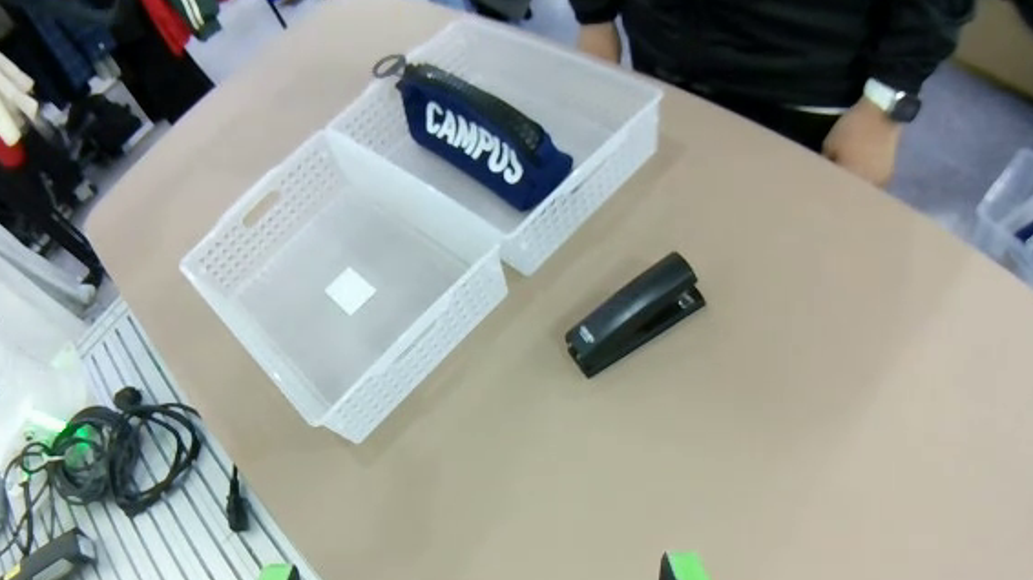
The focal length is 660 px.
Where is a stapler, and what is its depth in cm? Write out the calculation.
Position in the image: (636, 314)
Edges: (572, 356), (695, 274)
Apparent size = √((695 − 572)² + (356 − 274)²) = 148 px
Actual size ≈ 11.6 cm
Depth = focal length × actual size / apparent size = 660 × 11.6 / 148 = 51.7 cm
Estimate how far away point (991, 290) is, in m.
0.445
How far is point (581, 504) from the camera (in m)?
0.488
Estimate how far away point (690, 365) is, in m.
0.508
